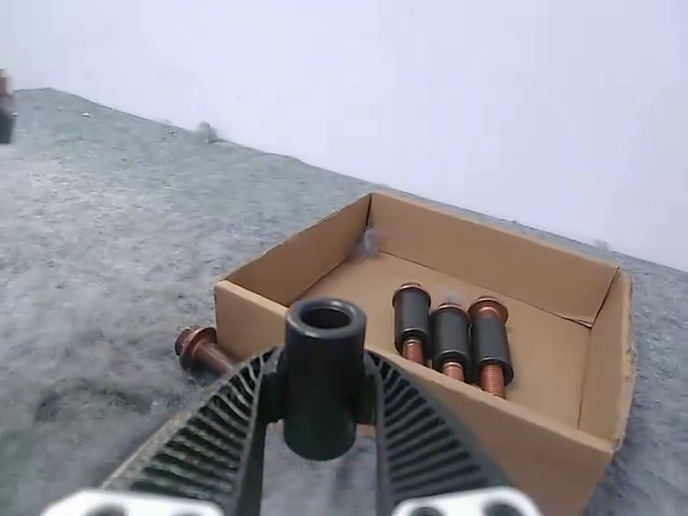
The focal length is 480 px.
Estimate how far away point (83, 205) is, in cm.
34.5
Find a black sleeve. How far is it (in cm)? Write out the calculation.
Location: (321, 370)
Endpoints: (319, 460), (322, 298)
Size in the image = √((322 − 319)² + (460 − 298)²) = 162 px
Real size ≈ 3.8 cm
Depth = focal length × real size / size in the image = 480 × 3.8 / 162 = 11.3 cm
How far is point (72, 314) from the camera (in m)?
0.234
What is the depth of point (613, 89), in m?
0.372
